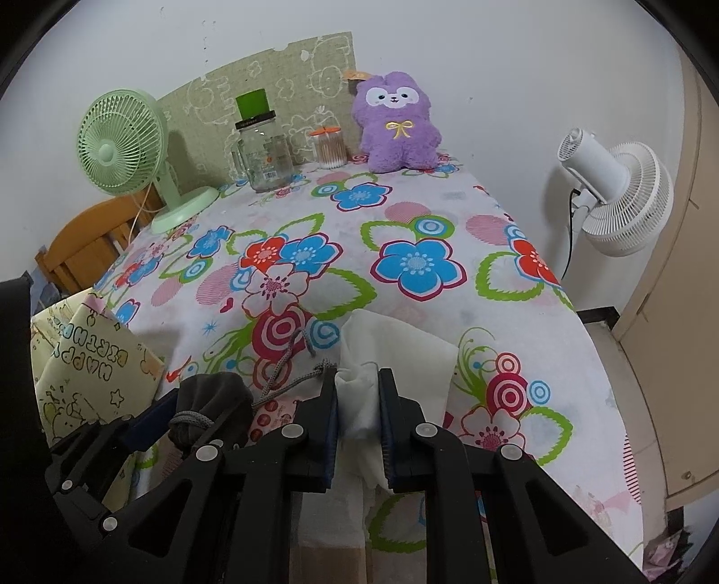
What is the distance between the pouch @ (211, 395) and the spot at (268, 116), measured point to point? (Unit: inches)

17.1

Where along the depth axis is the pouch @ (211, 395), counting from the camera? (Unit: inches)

5.4

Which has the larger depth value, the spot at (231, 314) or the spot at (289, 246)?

spot at (289, 246)

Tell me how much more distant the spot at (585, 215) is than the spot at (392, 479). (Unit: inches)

14.0

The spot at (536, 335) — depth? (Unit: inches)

6.5

